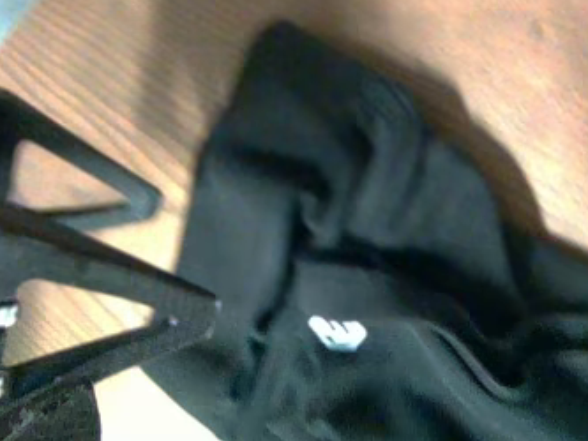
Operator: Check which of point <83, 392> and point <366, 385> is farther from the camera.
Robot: Point <366, 385> is deeper.
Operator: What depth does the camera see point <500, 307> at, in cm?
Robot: About 22.1 cm from the camera.
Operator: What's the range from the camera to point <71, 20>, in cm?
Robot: Estimated at 33.4 cm.
